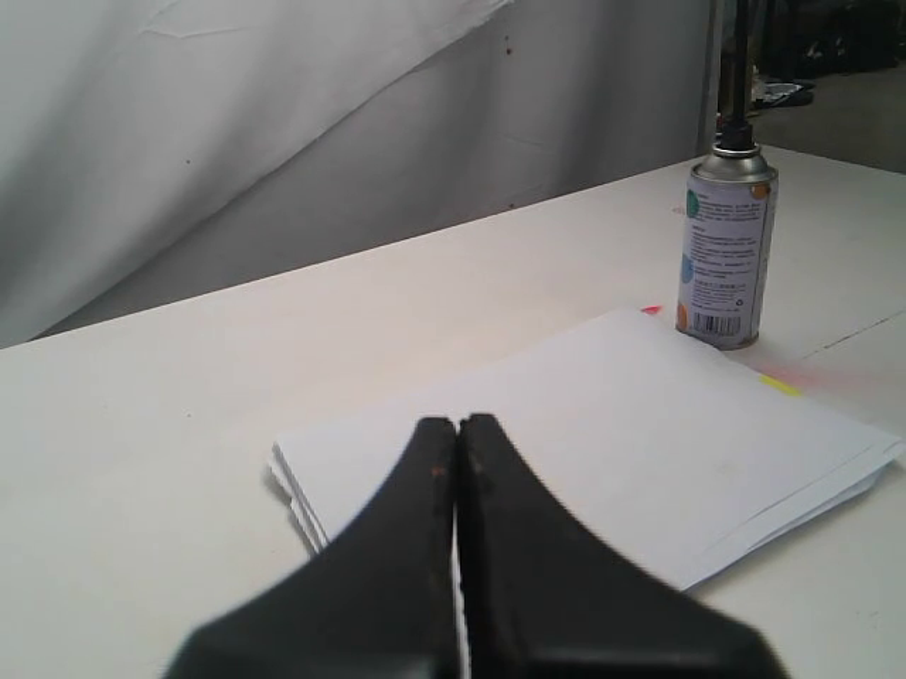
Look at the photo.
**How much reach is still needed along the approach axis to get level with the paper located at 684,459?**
approximately 255 mm

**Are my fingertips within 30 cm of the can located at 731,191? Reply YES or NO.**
NO

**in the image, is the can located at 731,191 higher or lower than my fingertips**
higher

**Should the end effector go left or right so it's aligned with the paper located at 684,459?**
right

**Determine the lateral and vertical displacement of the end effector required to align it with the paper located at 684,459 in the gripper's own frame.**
136 mm right and 156 mm down

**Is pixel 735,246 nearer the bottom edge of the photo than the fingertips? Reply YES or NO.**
NO

